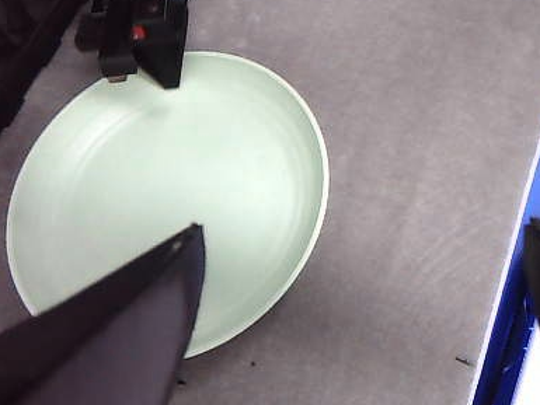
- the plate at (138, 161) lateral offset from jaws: left 0.151 m
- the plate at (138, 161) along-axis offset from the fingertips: 0.270 m
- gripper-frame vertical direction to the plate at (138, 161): down
